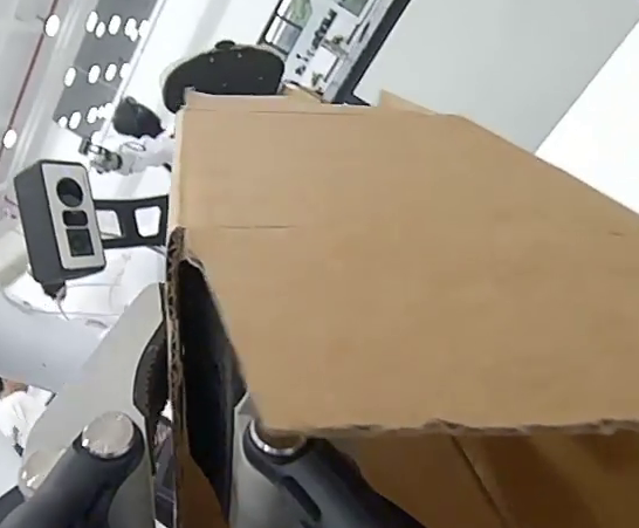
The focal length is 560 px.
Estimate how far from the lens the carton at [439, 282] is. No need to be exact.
~10 centimetres

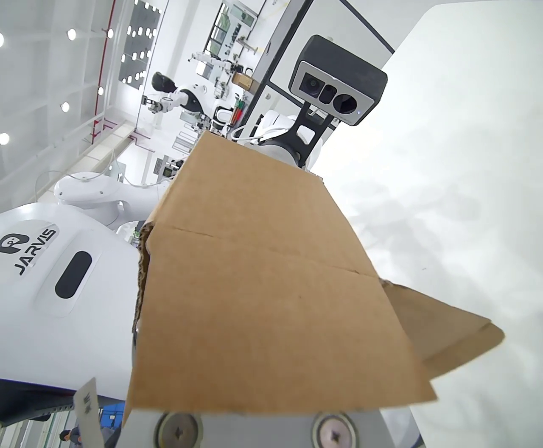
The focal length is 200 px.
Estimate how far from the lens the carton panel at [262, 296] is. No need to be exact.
~6 centimetres

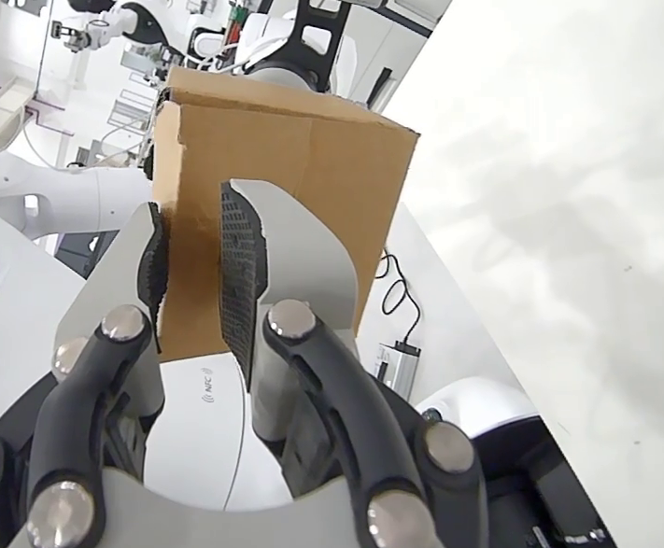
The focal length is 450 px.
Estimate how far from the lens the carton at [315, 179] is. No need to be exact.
~15 centimetres

